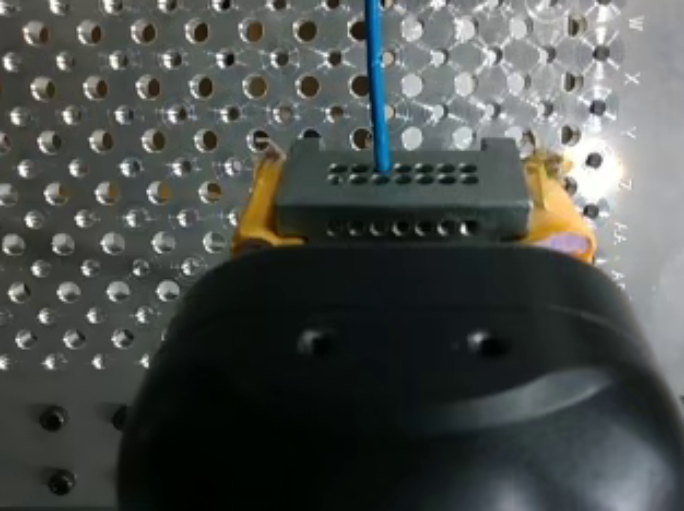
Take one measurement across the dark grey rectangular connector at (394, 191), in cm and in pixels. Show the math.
Real size ≈ 4.7 cm
Edge pixels: (278, 191), (527, 191)
Size in pixels = 527 − 278 = 249 px
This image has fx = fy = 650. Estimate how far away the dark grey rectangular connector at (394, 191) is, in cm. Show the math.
Depth = focal length × real size / size in pixels = 650 × 4.7 / 249 = 12.3 cm
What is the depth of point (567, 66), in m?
0.249
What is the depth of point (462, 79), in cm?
25.1
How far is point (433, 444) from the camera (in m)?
0.067
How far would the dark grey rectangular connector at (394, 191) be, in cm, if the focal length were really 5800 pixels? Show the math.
Depth = focal length × real size / size in pixels = 5800 × 4.7 / 249 = 109.5 cm
